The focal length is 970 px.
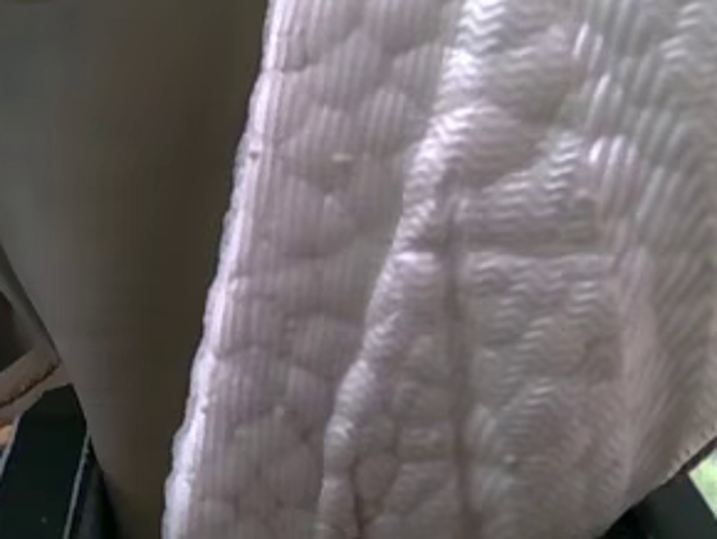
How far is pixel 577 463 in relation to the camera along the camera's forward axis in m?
0.07

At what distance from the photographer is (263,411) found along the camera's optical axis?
0.203 ft

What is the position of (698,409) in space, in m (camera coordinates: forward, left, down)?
(0.069, -0.023, 0.010)

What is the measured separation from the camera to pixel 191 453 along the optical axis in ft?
0.21

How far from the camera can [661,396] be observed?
0.219 ft

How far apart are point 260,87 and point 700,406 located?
1.46 inches

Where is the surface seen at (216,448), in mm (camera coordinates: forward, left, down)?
(62, 9, 12)

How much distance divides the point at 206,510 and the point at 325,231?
0.067ft

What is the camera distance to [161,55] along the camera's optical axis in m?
0.07

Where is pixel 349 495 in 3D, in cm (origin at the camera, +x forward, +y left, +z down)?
(6.4, 0.1, 1.5)

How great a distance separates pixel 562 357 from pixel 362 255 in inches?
0.55

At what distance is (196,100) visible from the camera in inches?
2.57

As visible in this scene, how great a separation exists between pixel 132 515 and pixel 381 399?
2.3 centimetres

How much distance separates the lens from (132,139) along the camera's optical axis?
6.6 centimetres

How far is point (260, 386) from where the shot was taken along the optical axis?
0.06m

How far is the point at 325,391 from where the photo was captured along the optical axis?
0.06 meters

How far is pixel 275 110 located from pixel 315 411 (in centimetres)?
1.9

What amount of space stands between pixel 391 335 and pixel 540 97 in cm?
1.7
